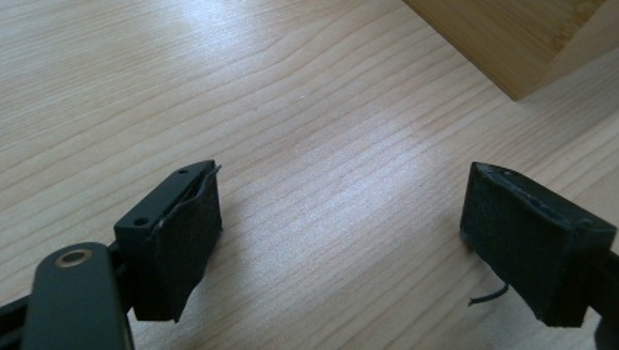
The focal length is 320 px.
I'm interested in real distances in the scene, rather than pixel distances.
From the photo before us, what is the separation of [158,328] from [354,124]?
0.299 ft

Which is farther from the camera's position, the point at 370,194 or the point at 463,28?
the point at 463,28

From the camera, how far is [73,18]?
0.486 feet

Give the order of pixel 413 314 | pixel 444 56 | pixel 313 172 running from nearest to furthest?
1. pixel 413 314
2. pixel 313 172
3. pixel 444 56

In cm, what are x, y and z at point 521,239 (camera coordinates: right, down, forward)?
(4.6, 1.4, 6.8)

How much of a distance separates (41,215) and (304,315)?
92 millimetres

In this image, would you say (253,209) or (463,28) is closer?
(253,209)

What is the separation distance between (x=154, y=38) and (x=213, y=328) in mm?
125

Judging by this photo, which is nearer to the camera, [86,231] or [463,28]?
[86,231]

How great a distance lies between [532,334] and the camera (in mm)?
87

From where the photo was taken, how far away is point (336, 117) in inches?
4.79

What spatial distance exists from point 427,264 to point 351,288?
2.5 centimetres

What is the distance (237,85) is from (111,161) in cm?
5.5

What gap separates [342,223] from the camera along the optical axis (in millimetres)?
102

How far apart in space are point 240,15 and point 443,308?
0.146 m

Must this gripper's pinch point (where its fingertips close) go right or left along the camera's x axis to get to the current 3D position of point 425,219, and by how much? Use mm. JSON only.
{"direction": "right", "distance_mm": 28}

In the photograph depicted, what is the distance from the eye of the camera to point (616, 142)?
116 mm

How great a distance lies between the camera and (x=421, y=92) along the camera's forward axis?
0.417 feet

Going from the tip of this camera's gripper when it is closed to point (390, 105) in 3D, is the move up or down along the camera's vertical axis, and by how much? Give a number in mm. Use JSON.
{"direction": "up", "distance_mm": 34}

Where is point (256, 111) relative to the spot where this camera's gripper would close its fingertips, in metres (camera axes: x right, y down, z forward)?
(-0.031, -0.031, 0.011)

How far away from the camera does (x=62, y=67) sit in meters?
0.134

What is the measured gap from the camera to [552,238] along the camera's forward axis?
0.197 ft

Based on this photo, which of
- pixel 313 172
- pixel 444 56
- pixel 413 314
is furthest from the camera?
pixel 444 56

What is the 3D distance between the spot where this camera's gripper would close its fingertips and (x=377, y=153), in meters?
0.020

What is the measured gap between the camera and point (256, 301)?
92mm

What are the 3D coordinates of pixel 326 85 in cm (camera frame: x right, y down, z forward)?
(0.7, -3.6, 12.9)

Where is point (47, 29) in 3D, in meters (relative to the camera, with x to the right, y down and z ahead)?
(-0.120, -0.067, 0.144)
